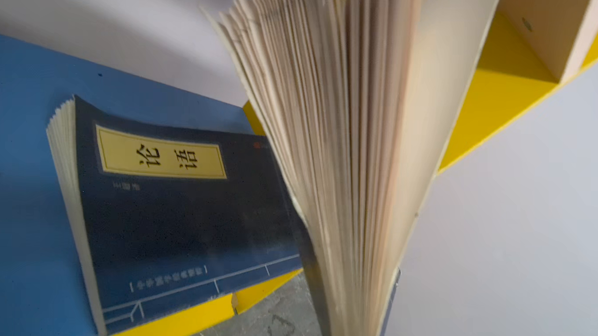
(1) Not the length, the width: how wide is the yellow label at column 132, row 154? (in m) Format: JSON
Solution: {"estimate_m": 0.029}
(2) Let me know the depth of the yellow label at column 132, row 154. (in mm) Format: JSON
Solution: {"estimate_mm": 201}
